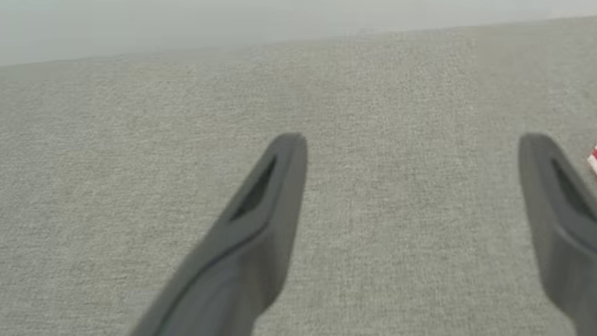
i need the depth for the spot at (203,215)
Reply in plain English.
Answer: 12.0 inches from the camera.
How far is it from the spot at (2,137) over to the spot at (3,317)? Reply in plain English.
Answer: Just about 6.6 inches.
Where along the depth axis is the spot at (2,137), counting from the camera? Reply in plain English.
Answer: Estimated at 16.0 inches.
Camera-to-spot at (3,317) range? Reply in plain English.
Answer: Roughly 11.0 inches from the viewpoint.
